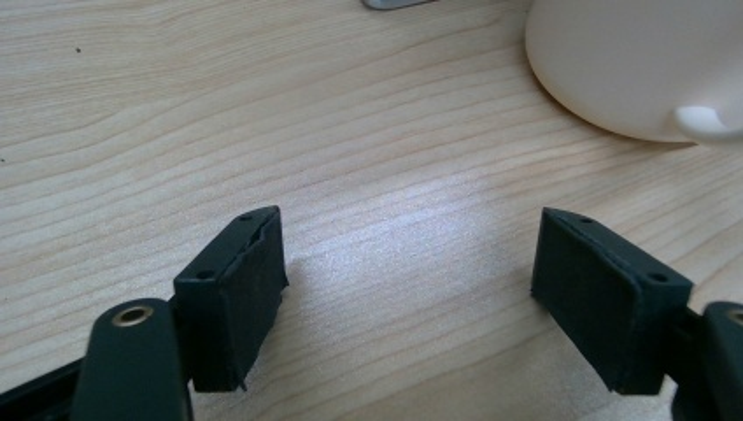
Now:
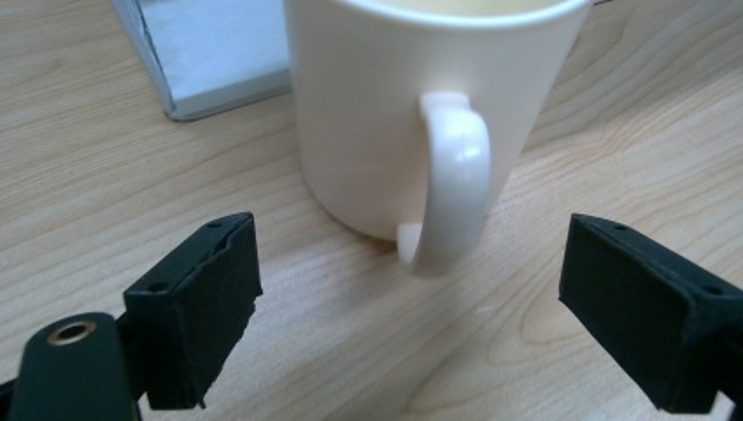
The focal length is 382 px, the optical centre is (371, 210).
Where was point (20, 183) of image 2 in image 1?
[226, 54]
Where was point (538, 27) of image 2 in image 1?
out of view
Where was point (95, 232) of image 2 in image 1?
[306, 104]
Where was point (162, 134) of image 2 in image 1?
[358, 20]
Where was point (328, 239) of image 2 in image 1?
[556, 134]
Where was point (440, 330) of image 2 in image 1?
[706, 239]
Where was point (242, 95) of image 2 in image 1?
out of view
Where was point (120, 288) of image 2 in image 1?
[339, 158]
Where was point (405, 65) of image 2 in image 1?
out of view
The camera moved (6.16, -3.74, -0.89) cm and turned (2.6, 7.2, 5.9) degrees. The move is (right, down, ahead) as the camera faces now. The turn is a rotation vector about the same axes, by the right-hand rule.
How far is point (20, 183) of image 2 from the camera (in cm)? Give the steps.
In image 1: (226, 54)
Lens distortion: small
Corrected for the turn = (226, 54) rotated by (-2.6, -7.2, -5.9) degrees = (156, 84)
Disparity in x = 156 - 20 = 136 px
Pixels from centre = 156 - 371 = -215 px
Depth = (focal length × move right - pixels from centre × move ahead) / disparity = (382 × 6.16 - (-215) × (-0.89)) / 136 = (2353.12 - 191.35) / 136 = 2161.77 / 136 = 15.9 cm
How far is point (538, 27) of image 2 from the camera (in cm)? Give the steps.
In image 1: out of view, so can't triangulate
Depth by eye ≈ 7.6 cm
